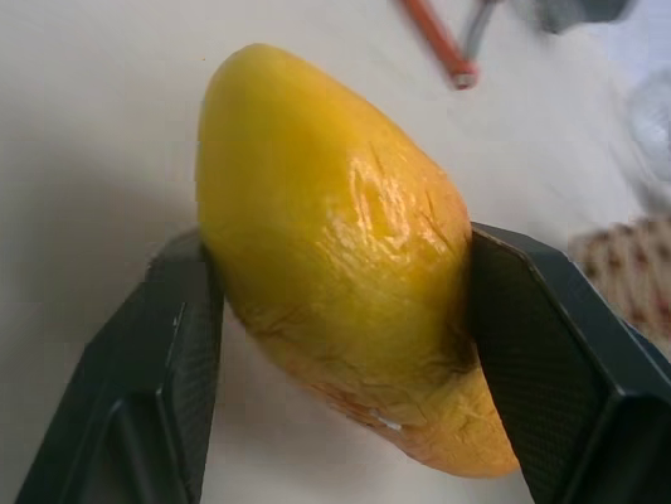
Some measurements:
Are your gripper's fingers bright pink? No, they're dark.
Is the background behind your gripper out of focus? Yes, the things in the background look blurry.
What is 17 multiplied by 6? 102
How big is the mango near column 341, row 266 along its longest side, in cm? 6.7 centimeters, roughly.
width of the mango near column 341, row 266, in cm? Just about 4.1 centimeters.
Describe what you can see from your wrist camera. A yellow-orange object with a wrinkled, shiny surface is between two dark gripper fingers, above a pale surface. In the blurry background there is something thin and reddish-orange at the top, and a brown patterned object at the right edge.
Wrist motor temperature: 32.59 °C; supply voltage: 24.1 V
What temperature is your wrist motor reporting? My wrist motor is reporting 32.59 °C.
